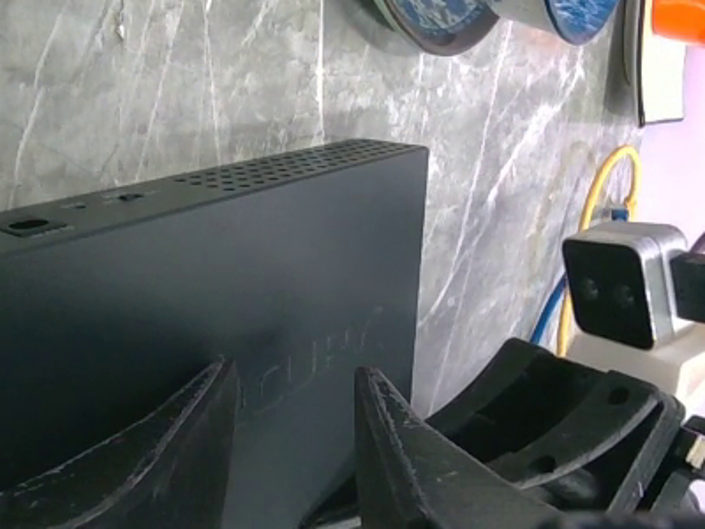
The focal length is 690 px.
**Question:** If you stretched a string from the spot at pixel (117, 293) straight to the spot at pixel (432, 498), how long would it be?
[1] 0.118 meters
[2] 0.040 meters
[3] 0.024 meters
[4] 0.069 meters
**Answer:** 4

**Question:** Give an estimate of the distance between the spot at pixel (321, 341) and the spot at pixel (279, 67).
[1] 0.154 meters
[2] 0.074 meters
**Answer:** 2

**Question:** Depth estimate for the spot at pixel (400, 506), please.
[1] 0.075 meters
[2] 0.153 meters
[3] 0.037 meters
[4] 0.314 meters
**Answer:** 1

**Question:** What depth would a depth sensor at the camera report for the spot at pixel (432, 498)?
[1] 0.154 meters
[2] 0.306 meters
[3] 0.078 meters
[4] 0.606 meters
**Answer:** 3

